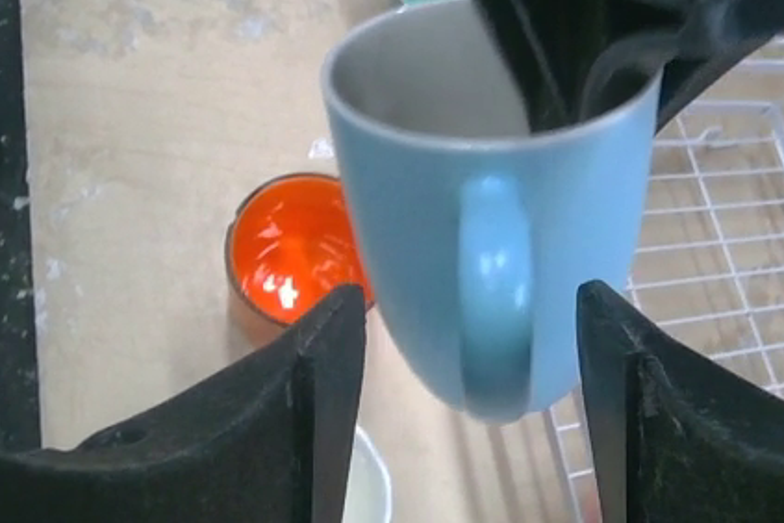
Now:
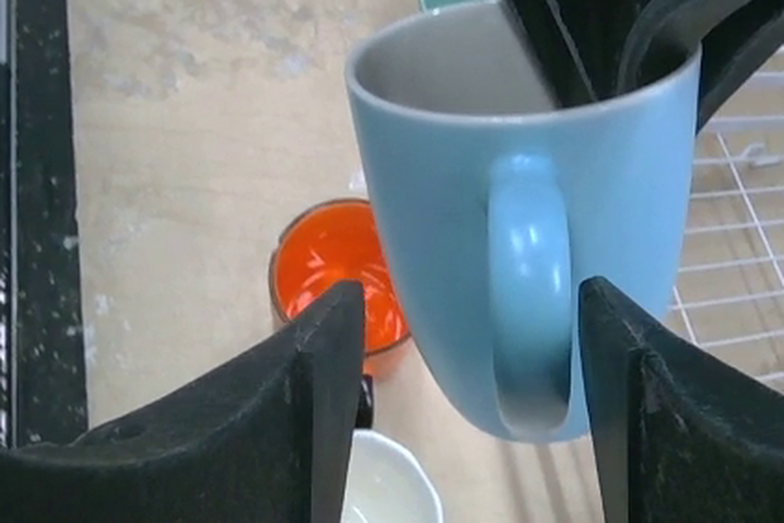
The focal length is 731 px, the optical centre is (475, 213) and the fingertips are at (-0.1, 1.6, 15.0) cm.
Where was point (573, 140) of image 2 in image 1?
[538, 163]
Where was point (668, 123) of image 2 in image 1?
[626, 143]
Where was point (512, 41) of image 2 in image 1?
[481, 37]
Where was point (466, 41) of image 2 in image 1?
[436, 38]
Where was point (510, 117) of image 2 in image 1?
[480, 142]
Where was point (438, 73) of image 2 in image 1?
[409, 74]
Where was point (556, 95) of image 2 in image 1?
[524, 90]
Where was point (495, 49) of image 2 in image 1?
[465, 46]
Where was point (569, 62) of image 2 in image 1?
[537, 69]
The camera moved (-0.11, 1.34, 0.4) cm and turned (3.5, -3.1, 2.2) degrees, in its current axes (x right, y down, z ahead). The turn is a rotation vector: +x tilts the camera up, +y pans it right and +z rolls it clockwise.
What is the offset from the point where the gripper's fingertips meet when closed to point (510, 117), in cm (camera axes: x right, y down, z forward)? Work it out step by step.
In image 1: (480, 142)
Lens distortion: small
Corrected for the turn = (480, 142) rotated by (-3.5, 3.1, -2.2) degrees = (518, 186)
Parallax in y = 186 - 117 = 69 px
Pixels from centre = 186 - 213 = -27 px
Depth = (focal length * move down - pixels from centre * move ahead) / parallax = (731 * 1.34 - (-27) * 0.4) / 69 = (979.54 - (-10.8)) / 69 = 990.34 / 69 = 14.4 cm
Right of the camera = (x - centre x) * depth / focal length = (510 - 475) * 14.4 / 731 = 0.7 cm
Down from the camera = (y - centre y) * depth / focal length = (117 - 213) * 14.4 / 731 = -1.9 cm
Offset = (right, down, depth) - fingertips = (0.7, -1.9, 14.4) - (-0.1, 1.6, 15.0) = (0.8, -3.5, -0.6) cm
Between the fingers? no
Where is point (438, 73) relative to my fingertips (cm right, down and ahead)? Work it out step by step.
In image 1: (409, 74)
Lens distortion: small
Corrected for the turn = (409, 74) rotated by (-3.5, 3.1, -2.2) degrees = (445, 122)
Parallax in y = 122 - 73 = 49 px
Pixels from centre = 122 - 213 = -91 px
Depth = (focal length * move down - pixels from centre * move ahead) / parallax = (731 * 1.34 - (-91) * 0.4) / 49 = (979.54 - (-36.4)) / 49 = 1015.94 / 49 = 20.7 cm
Right of the camera = (x - centre x) * depth / focal length = (438 - 475) * 20.7 / 731 = -1.0 cm
Down from the camera = (y - centre y) * depth / focal length = (73 - 213) * 20.7 / 731 = -4.0 cm
Offset = (right, down, depth) - fingertips = (-1.0, -4.0, 20.7) - (-0.1, 1.6, 15.0) = (-0.9, -5.6, 5.7) cm
Between the fingers? no
